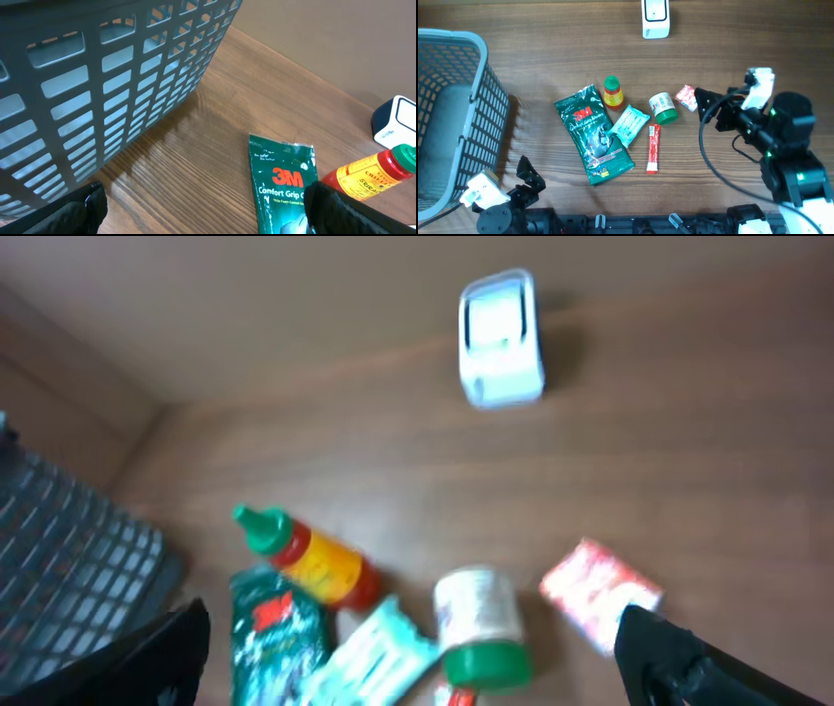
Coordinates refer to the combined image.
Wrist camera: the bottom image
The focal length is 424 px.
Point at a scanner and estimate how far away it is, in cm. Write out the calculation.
Position in the image: (500, 338)
Opposite edges: (459, 343), (537, 335)
Apparent span = √((537 - 459)² + (343 - 335)²) = 78 px
Real span ≈ 9.1 cm
Distance from the camera = focal length · real span / apparent span = 424 · 9.1 / 78 = 49.5 cm
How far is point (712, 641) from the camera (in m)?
0.300
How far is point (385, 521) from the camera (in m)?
0.495
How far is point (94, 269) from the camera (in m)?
0.673
